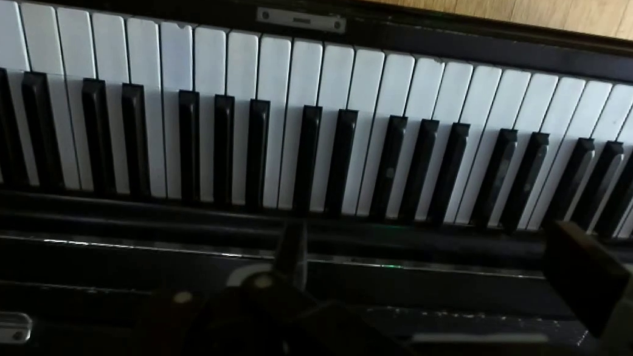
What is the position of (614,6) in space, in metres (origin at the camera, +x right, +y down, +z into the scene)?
(0.688, -0.396, 1.007)

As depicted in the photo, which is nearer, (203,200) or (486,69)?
(486,69)

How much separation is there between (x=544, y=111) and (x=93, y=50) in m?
0.352

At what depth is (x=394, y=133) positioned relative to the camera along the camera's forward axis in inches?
14.20

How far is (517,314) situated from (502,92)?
0.189 m

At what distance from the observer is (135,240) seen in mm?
352

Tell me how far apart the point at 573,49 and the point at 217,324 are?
36.8cm

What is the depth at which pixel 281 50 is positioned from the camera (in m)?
0.336

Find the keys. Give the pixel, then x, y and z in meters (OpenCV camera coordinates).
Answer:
[337, 78], at (0.016, -0.077, 0.346)

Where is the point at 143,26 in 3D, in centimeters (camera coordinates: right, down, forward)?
(-12.3, -10.8, 32.8)

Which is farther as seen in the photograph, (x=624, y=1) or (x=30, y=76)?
(x=624, y=1)

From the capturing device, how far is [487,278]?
0.370 meters

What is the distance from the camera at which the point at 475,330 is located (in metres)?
0.362

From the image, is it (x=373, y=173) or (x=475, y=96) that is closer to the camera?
(x=475, y=96)

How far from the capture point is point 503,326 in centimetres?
36.7

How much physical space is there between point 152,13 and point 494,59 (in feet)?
0.885

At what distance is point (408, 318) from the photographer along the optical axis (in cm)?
36.1

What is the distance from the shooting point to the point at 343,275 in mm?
364
